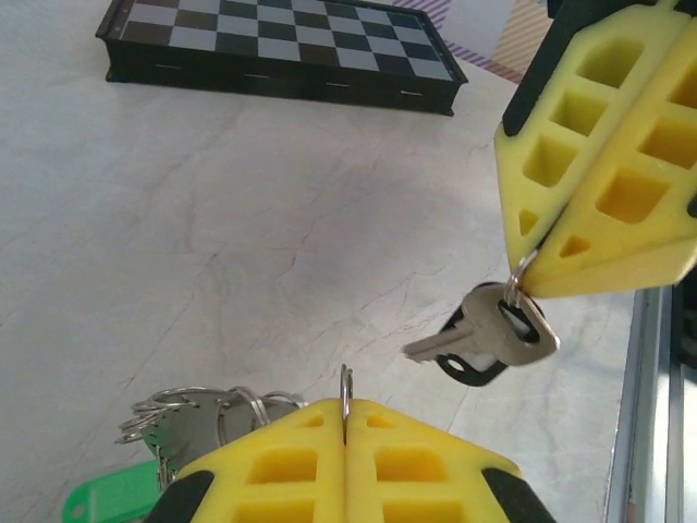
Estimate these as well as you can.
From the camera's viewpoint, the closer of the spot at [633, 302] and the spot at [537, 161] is the spot at [537, 161].
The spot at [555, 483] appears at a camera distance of 24 centimeters.
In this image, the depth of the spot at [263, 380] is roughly 24 centimeters.
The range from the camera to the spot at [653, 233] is 8 centimeters.
